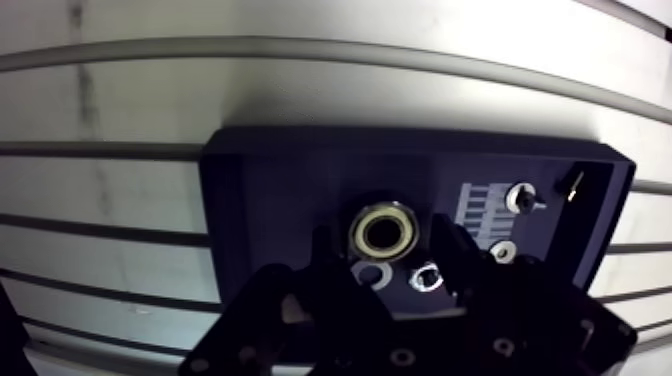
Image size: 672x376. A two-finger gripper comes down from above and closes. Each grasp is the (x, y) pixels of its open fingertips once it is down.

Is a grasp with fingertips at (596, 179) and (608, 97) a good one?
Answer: No

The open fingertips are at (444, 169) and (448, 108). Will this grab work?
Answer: Yes

